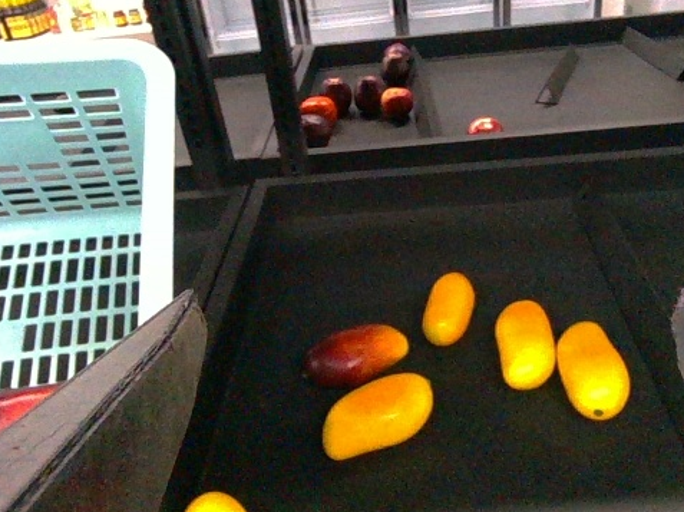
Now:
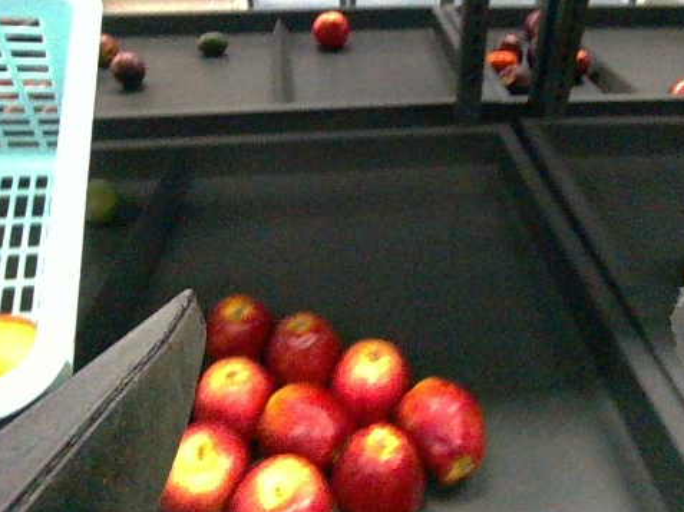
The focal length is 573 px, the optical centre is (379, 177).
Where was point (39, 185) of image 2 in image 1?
[121, 244]
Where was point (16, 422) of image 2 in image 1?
on the gripper
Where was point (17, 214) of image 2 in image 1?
[103, 275]
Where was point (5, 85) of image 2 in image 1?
[86, 153]
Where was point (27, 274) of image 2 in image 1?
[116, 334]
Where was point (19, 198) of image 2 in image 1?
[104, 259]
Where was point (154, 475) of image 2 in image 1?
on the gripper
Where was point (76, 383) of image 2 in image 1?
on the gripper
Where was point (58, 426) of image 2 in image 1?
on the gripper
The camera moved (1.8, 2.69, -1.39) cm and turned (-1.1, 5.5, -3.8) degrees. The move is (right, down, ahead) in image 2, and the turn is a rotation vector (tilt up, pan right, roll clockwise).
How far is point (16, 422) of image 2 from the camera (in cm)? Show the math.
Match in image 1: it moves with the camera, so can't triangulate
Estimated depth ≈ 6.9 cm
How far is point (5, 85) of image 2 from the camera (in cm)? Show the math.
Match in image 1: (86, 153)
Lens distortion: small
Corrected for the turn = (86, 153) rotated by (1.1, -5.5, 3.8) degrees = (15, 118)
Disparity in y = 118 - 85 = 33 px
Pixels from centre = 118 - 177 = -59 px
Depth = (focal length · move down - pixels from centre · move ahead) / disparity = (573 · 2.69 - (-59) · (-1.39)) / 33 = (1541.37 - 82.01) / 33 = 1459.36 / 33 = 44.2 cm
